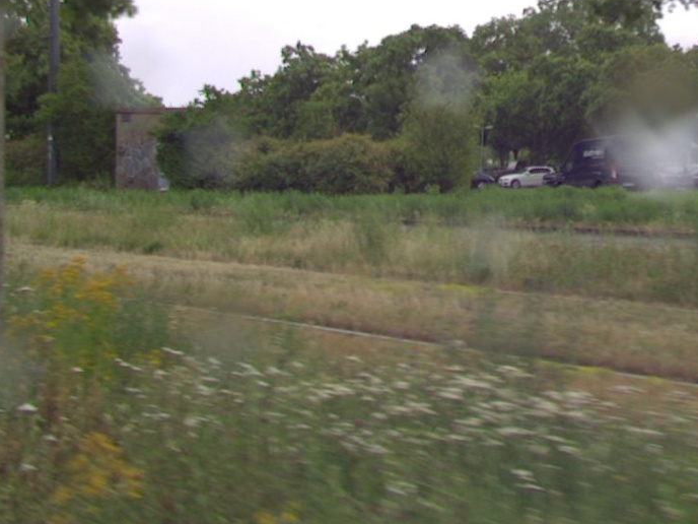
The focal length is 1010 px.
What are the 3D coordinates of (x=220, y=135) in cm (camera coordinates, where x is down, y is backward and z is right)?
(-447, -3715, -454)

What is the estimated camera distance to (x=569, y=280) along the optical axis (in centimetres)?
1207

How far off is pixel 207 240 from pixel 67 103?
25230 millimetres

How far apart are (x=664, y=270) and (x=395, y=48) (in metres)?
36.2

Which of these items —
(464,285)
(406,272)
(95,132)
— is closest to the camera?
(464,285)

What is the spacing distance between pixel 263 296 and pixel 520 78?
6427 centimetres

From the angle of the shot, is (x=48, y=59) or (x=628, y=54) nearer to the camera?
(x=48, y=59)

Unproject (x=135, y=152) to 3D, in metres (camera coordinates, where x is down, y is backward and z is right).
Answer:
(-4.25, -41.07, -8.25)

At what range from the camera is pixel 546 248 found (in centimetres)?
1387

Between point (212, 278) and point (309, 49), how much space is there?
5907 centimetres

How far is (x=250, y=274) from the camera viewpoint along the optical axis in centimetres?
1365

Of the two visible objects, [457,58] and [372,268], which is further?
[457,58]

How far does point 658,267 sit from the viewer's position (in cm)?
1154

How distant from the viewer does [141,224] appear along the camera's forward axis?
19263 millimetres

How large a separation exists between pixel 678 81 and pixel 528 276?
146 feet

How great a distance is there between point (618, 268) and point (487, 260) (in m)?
1.70

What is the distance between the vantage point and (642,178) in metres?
37.2

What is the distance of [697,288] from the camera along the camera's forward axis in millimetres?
10803

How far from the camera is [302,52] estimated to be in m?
70.3

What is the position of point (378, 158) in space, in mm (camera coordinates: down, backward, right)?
(-3243, -32725, 1017)

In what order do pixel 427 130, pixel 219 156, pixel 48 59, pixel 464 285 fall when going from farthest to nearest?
pixel 48 59, pixel 219 156, pixel 427 130, pixel 464 285

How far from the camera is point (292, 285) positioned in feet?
41.8

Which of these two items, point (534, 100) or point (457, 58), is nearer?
point (457, 58)
